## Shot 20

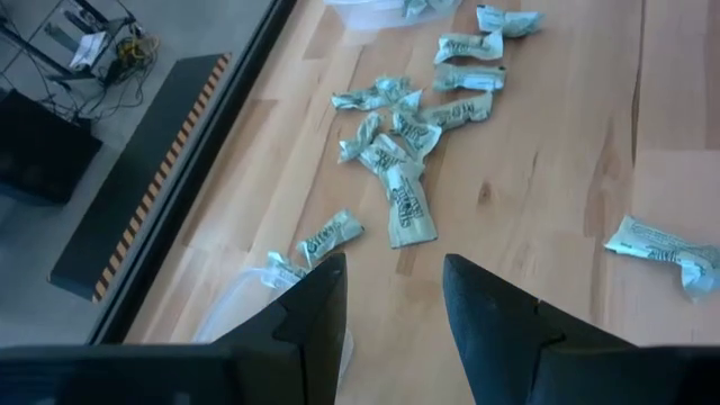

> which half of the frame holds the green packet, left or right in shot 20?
Right.
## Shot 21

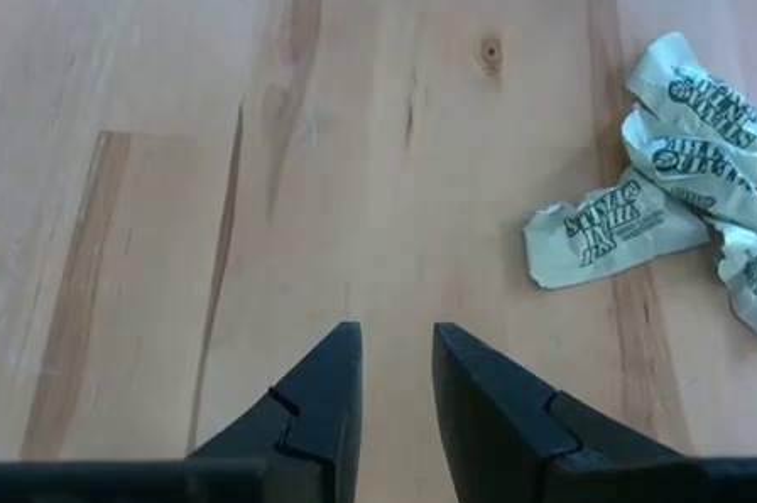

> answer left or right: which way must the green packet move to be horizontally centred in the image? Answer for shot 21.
Left.
